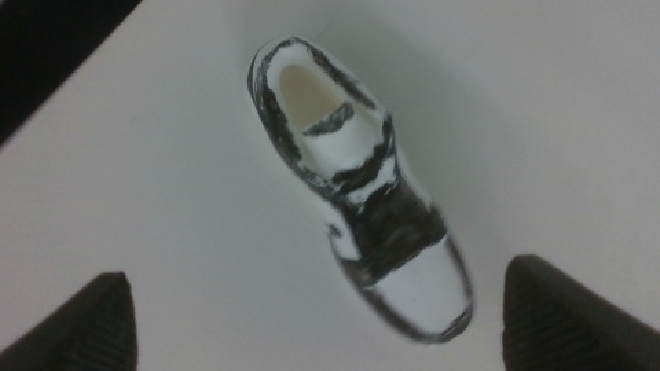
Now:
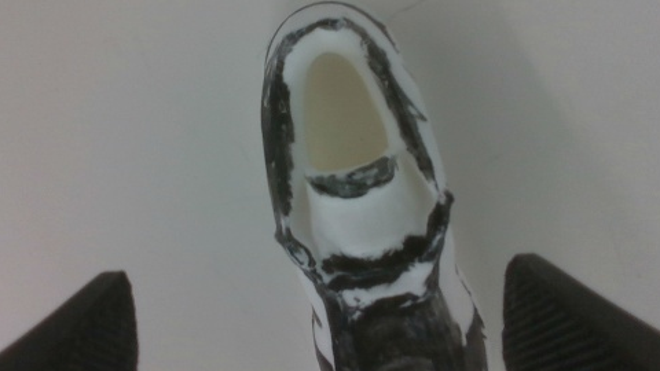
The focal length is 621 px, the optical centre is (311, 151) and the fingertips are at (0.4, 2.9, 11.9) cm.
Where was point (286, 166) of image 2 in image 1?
[289, 136]
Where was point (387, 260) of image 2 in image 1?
[367, 165]
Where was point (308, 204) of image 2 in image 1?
[310, 149]
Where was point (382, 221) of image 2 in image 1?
[357, 142]
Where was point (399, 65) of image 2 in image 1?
[332, 57]
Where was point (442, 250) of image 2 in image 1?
[395, 150]
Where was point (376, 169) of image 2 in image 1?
[343, 109]
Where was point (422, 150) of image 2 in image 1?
[364, 96]
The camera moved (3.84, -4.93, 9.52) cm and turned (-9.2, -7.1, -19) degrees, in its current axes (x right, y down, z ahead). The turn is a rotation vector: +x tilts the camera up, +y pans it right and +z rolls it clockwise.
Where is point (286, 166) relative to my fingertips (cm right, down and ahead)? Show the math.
Match in image 1: (289, 136)
Lens distortion: small
Without the rotation = (289, 136) rotated by (9.2, 7.1, 19) degrees = (388, 43)
Parallax in y = 43 - 166 = -123 px
Pixels from centre = 43 - 151 = -108 px
Depth = (focal length * move down - pixels from centre * move ahead) / parallax = (621 * (-4.93) - (-108) * 9.52) / (-123) = (-3061.53 - (-1028.16)) / (-123) = -2033.37 / (-123) = 16.5 cm
Right of the camera = (x - centre x) * depth / focal length = (286 - 311) * 16.5 / 621 = -0.7 cm
Down from the camera = (y - centre y) * depth / focal length = (166 - 151) * 16.5 / 621 = 0.4 cm
Offset = (right, down, depth) - fingertips = (-0.7, 0.4, 16.5) - (0.4, 2.9, 11.9) = (-1.1, -2.5, 4.6) cm
Between the fingers? no
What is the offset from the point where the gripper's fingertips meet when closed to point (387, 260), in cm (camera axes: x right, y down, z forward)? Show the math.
Match in image 1: (367, 165)
Lens distortion: small
Without the rotation = (367, 165) rotated by (9.2, 7.1, 19) degrees = (454, 97)
Parallax in y = 97 - 260 = -163 px
Pixels from centre = 97 - 151 = -54 px
Depth = (focal length * move down - pixels from centre * move ahead) / parallax = (621 * (-4.93) - (-54) * 9.52) / (-163) = (-3061.53 - (-514.08)) / (-163) = -2547.45 / (-163) = 15.6 cm
Right of the camera = (x - centre x) * depth / focal length = (387 - 311) * 15.6 / 621 = 1.9 cm
Down from the camera = (y - centre y) * depth / focal length = (260 - 151) * 15.6 / 621 = 2.7 cm
Offset = (right, down, depth) - fingertips = (1.9, 2.7, 15.6) - (0.4, 2.9, 11.9) = (1.5, -0.2, 3.7) cm
Between the fingers? no
